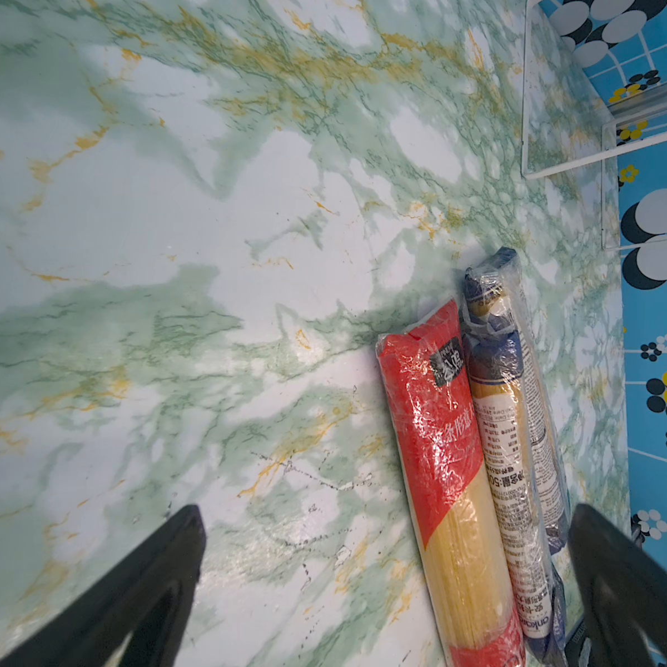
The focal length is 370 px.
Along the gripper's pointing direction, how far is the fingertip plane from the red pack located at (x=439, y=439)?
11.2 centimetres
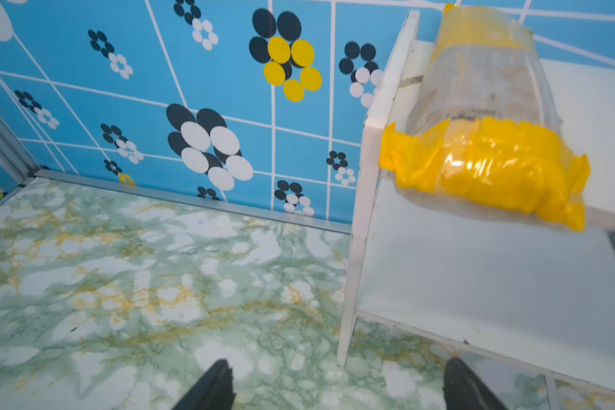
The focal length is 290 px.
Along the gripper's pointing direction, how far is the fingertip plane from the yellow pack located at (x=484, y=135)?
5.4 centimetres
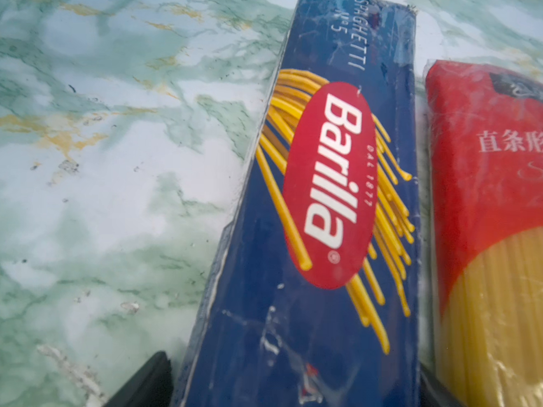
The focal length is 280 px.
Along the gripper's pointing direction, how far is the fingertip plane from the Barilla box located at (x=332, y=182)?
2.5 centimetres
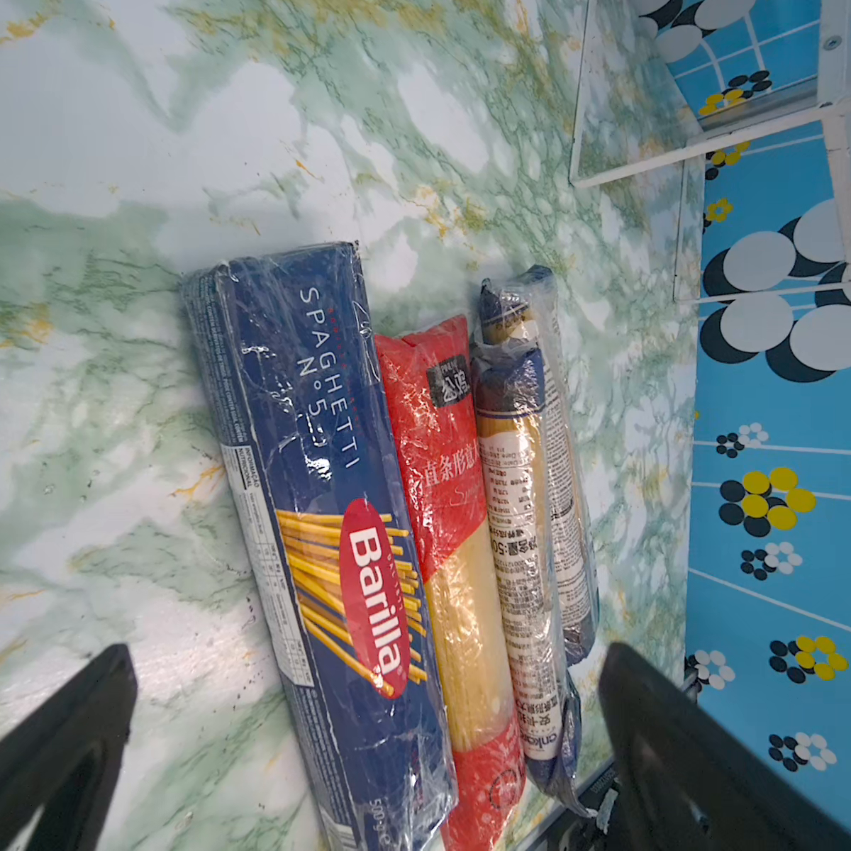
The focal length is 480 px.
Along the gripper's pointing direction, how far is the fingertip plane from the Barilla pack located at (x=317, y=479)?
8.9 centimetres
